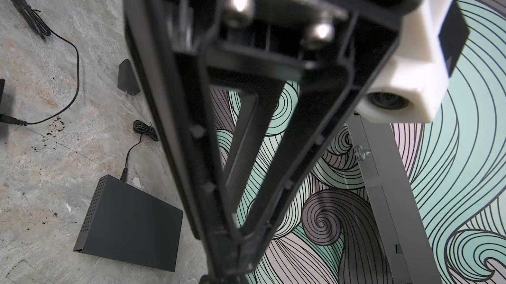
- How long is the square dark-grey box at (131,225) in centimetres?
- 15.7 centimetres.
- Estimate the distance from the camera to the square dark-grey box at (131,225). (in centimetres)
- 33.0 centimetres.
